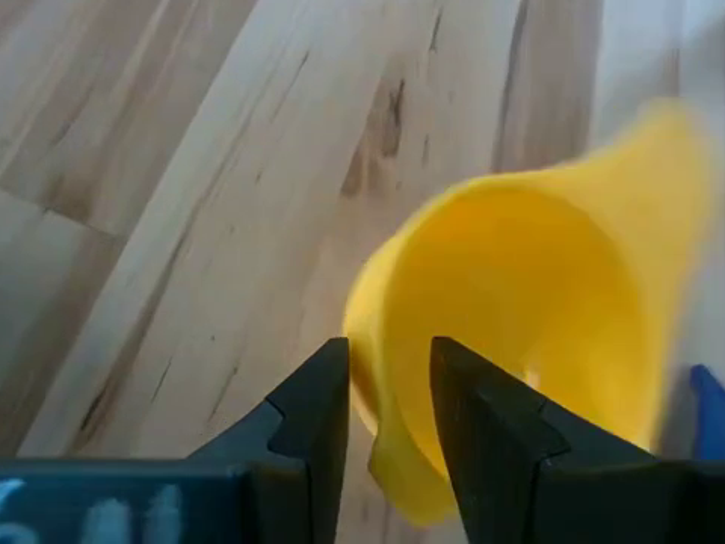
Query: Is the point at <218, 41> out past 0.09 m from the camera? Reply YES or NO.
Result: YES.
Query: Is the point at <206, 177> out past 0.2 m from the camera? Reply YES or NO.
Result: NO.
Query: Is the point at <613, 296> out past 0.2 m from the camera? Reply YES or NO.
Result: NO.
Query: Is the point at <302, 108> out past 0.06 m from the camera? Reply YES or NO.
Result: YES.
Query: Is the point at <621, 366> out past 0.22 m from the camera? Reply YES or NO.
Result: NO.
